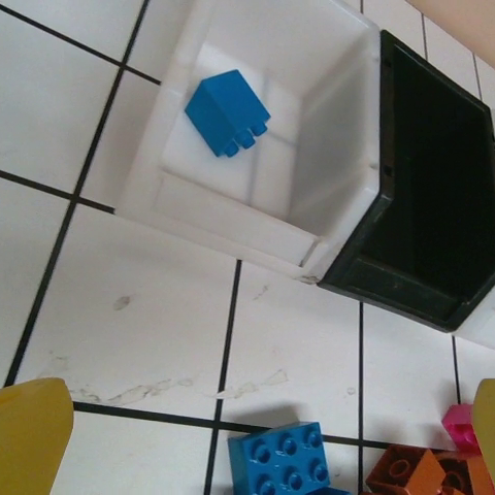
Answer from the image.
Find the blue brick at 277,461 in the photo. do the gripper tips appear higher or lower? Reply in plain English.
In the photo, the gripper tips appear higher than the blue brick at 277,461.
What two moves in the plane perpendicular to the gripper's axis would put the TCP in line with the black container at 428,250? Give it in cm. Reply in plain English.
The gripper should go 13.0 centimetres right and 7.5 centimetres down.
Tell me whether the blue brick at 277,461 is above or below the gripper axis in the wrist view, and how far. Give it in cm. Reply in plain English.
Shift 11.3 centimetres down to line up.
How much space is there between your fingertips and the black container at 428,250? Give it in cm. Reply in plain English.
Approximately 27.4 centimetres.
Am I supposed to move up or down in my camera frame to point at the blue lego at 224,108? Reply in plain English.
Up in the wrist-cam view.
